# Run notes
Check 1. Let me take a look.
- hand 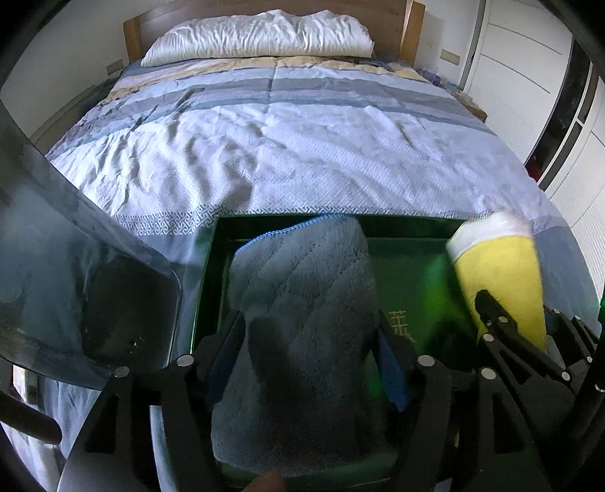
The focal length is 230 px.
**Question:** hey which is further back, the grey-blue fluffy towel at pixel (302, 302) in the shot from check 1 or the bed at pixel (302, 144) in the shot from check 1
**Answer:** the bed

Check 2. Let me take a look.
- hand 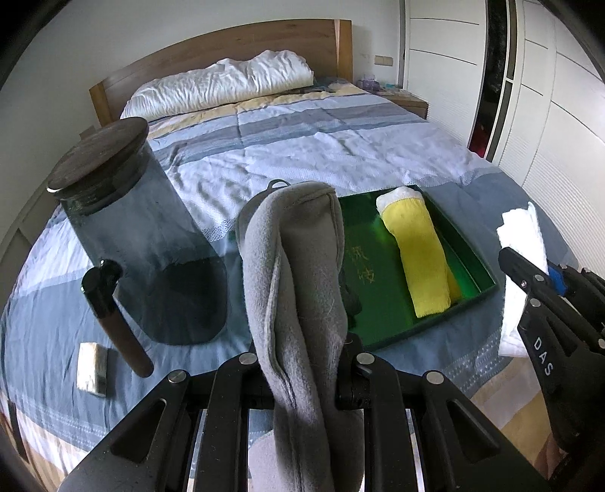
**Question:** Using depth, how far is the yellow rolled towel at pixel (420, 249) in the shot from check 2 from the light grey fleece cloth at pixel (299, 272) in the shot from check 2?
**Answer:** 22.4 cm

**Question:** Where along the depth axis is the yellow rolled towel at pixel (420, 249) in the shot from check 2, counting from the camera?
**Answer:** 26.4 cm

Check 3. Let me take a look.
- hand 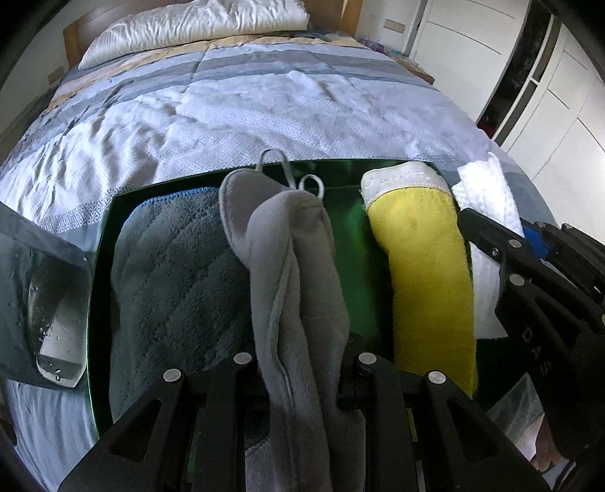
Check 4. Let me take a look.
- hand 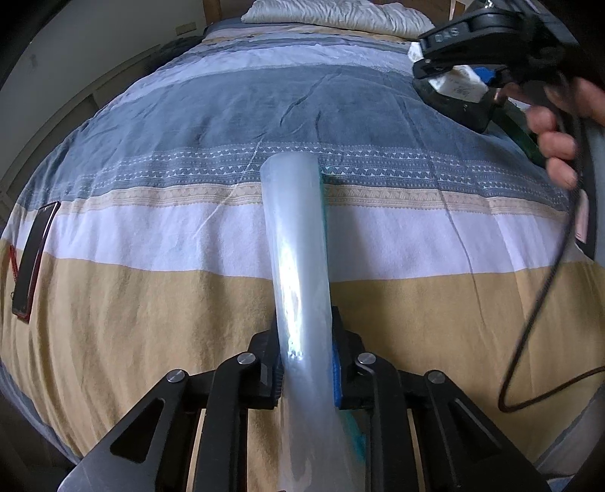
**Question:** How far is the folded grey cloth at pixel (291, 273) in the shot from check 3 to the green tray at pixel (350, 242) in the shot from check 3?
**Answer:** 9.9 cm

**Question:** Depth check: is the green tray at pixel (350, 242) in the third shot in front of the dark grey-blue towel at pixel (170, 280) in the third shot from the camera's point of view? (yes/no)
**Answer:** no

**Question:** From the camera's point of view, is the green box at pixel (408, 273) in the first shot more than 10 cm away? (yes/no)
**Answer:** yes

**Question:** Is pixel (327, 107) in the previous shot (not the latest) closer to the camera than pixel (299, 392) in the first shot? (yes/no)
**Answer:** no

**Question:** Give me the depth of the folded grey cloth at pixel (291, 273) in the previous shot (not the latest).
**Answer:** 8.9 cm

